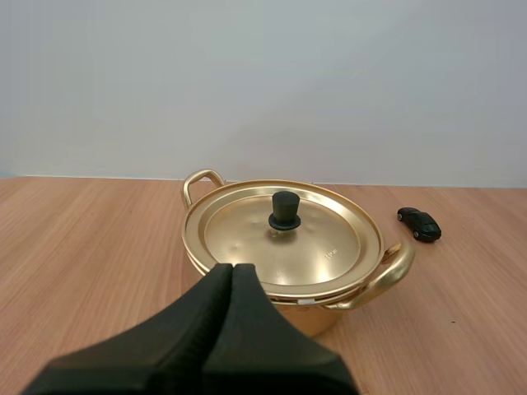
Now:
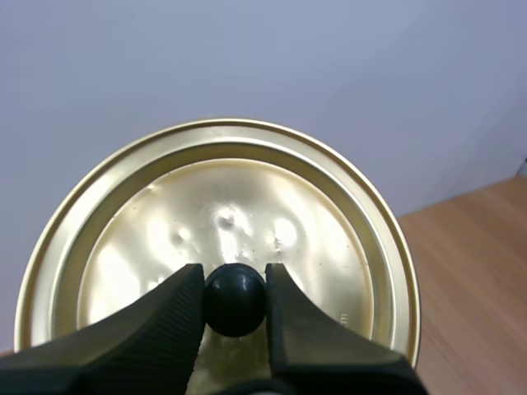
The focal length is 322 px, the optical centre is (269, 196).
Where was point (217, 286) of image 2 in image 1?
moved
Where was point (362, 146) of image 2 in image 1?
[457, 67]
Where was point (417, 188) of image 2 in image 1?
[512, 154]
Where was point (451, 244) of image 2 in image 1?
out of view
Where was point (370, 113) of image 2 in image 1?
[471, 26]
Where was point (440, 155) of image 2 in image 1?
out of view
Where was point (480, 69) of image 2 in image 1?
out of view
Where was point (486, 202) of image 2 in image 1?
out of view
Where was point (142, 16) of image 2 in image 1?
out of view
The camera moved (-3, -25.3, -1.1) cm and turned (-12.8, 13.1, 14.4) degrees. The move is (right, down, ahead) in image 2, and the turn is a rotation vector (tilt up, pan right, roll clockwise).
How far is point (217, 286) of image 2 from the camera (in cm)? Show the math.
In image 1: it moved, so can't triangulate
Depth by eye ≈ 12.3 cm
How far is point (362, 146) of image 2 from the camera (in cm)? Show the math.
In image 1: (457, 67)
Lens distortion: small
With the camera's turn undone = (457, 67) rotated by (12.8, -13.1, -14.4) degrees = (340, -46)
Disparity in y = -46 − 146 = -192 px
Pixels from centre = -46 − 196 = -242 px
Depth = (focal length × move down − pixels from centre × move ahead) / disparity = (322 × (-25.3) − (-242) × (-1.1)) / (-192) = (-8146.6 − 266.2) / (-192) = -8412.8 / (-192) = 43.8 cm
